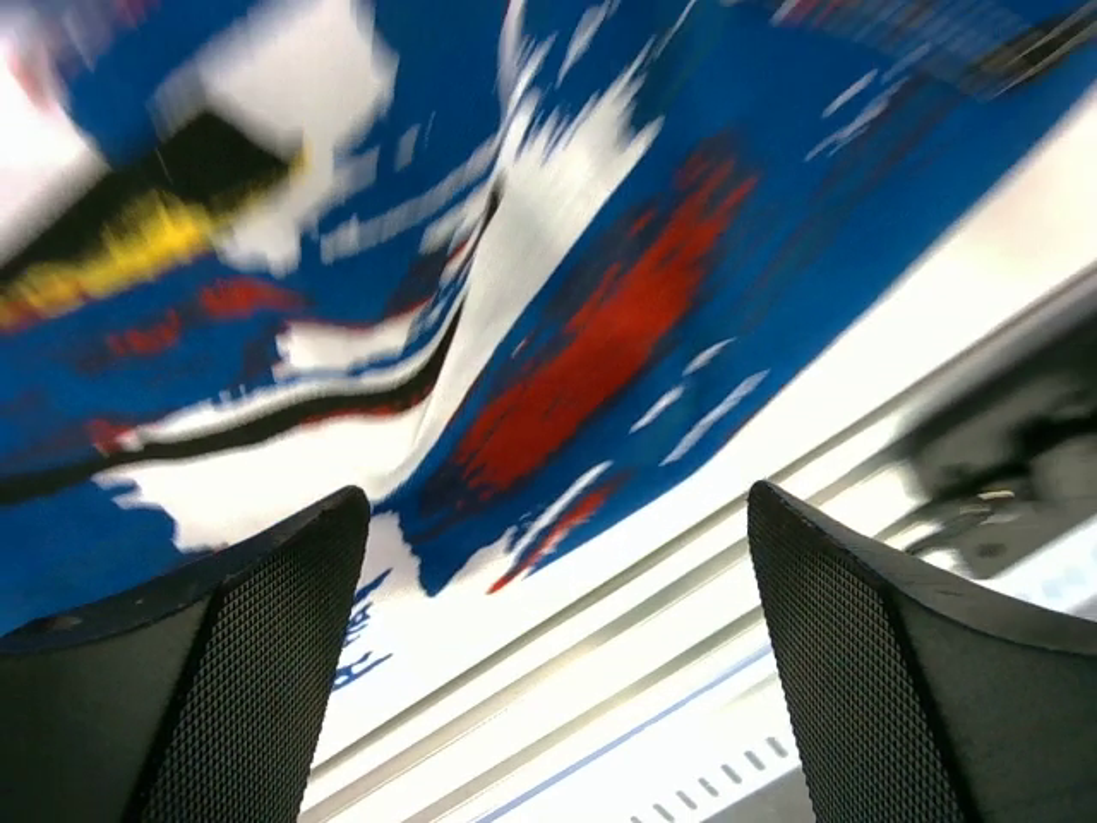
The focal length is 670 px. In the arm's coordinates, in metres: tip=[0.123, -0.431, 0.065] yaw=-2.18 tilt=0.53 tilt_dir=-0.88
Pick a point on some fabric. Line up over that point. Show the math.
Fabric: at (482, 264)
Going straight down, the gripper lands at: (526, 421)
Error right in the image ~ -0.011 m
Error up in the image ~ 0.045 m
Image right, in the arm's axes = (cos(yaw), sin(yaw)) = (cos(-2.18), sin(-2.18)) = (-0.572, -0.820)
Image up, in the arm's axes = (-sin(yaw), cos(yaw)) = (0.820, -0.572)
Move = error right * image right + error up * image up = -0.011 * (-0.572, -0.820) + 0.045 * (0.820, -0.572) = (0.043, -0.017) m
New position = tip + move = (0.123, -0.431) + (0.043, -0.017) = (0.166, -0.448) m
Length of the move = sqrt(0.043**2 + (-0.017)**2) = 0.046 m
Lined up already (within 0.02 m)? 0.046 >= 0.02, so no
